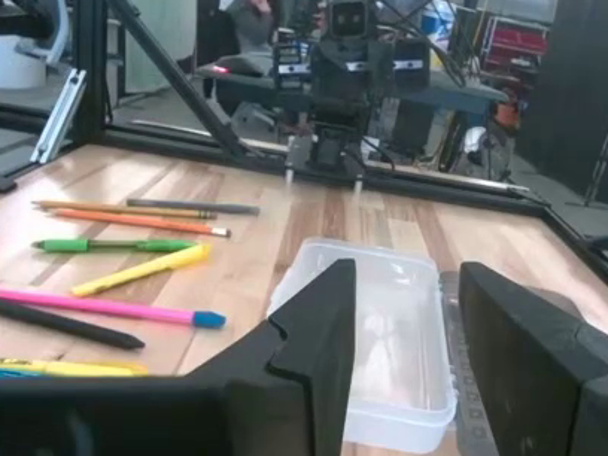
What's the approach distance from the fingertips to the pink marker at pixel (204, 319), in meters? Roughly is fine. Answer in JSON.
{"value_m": 0.22}
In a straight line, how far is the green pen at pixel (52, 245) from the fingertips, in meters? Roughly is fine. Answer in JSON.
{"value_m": 0.43}
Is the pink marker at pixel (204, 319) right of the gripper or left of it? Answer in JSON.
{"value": "left"}
